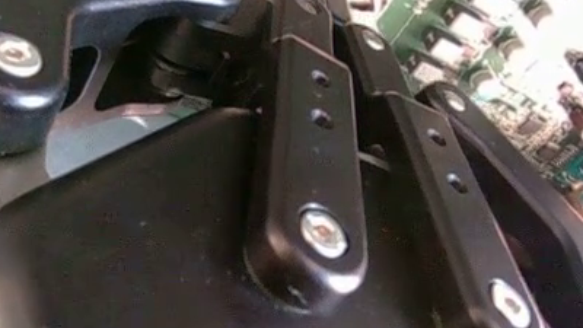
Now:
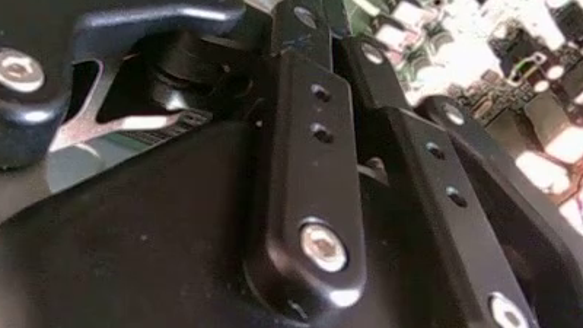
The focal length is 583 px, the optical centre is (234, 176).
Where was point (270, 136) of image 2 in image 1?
on the gripper
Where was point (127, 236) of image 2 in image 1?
on the gripper
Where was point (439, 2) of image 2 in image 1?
out of view
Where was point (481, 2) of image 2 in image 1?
out of view
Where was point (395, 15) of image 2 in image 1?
out of view
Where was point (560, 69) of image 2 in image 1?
out of view
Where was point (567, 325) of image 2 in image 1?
on the gripper
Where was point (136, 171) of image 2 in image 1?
on the gripper
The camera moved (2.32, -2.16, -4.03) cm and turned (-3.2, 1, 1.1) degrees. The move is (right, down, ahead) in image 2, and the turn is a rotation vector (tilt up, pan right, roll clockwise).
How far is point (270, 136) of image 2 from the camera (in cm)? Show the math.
Match in image 1: it moves with the camera, so can't triangulate
Depth ~ 7.9 cm
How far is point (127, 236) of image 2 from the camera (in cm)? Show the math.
Match in image 1: it moves with the camera, so can't triangulate
Depth ~ 6.2 cm
